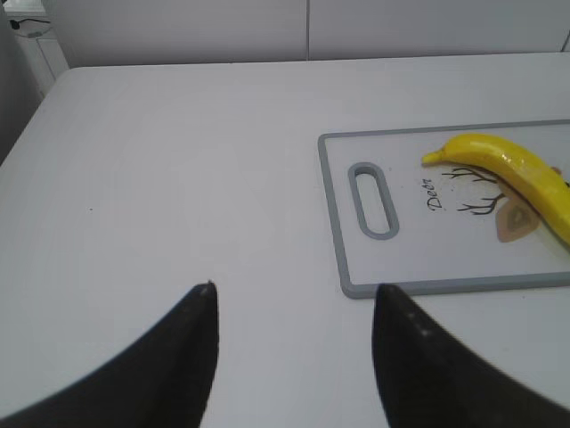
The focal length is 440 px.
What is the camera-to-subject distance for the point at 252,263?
16.58 inches

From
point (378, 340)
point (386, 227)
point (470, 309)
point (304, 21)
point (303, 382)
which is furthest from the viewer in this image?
point (304, 21)

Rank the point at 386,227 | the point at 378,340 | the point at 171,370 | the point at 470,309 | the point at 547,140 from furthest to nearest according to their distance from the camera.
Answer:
the point at 547,140 > the point at 386,227 > the point at 470,309 > the point at 378,340 > the point at 171,370

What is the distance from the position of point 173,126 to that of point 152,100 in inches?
2.85

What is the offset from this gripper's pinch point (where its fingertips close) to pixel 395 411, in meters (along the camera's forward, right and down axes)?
(-0.020, 0.022, 0.015)

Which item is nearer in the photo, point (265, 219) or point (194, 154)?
point (265, 219)

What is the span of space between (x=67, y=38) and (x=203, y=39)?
8.26 inches

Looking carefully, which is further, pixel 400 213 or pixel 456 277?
pixel 400 213

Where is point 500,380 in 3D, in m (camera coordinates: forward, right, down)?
(0.075, 0.036, 0.030)

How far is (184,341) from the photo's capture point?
88 millimetres

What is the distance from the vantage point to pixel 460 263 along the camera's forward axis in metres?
0.41

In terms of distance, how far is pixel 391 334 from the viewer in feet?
0.33

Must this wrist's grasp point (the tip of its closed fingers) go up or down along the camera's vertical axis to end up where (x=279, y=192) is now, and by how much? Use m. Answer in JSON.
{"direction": "up", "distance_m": 0.043}

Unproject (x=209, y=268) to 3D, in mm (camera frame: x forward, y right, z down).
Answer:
(418, -74, 65)

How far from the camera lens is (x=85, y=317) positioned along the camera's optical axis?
0.39m

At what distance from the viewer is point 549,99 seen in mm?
593

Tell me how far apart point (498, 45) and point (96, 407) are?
76.6cm

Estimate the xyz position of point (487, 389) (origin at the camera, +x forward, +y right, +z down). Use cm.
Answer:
(7.1, 3.2, 3.0)

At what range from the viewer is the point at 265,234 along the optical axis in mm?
445

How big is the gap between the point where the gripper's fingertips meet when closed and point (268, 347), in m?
0.26

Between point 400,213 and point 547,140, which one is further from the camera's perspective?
point 547,140

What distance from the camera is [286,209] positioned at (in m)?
0.47

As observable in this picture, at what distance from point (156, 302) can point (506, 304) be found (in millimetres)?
310

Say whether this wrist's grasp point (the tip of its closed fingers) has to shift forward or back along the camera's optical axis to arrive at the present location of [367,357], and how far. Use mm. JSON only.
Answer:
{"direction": "forward", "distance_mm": 237}

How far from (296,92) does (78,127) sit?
0.29 metres

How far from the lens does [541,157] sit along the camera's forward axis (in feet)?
1.66

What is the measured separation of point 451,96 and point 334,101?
0.16 metres
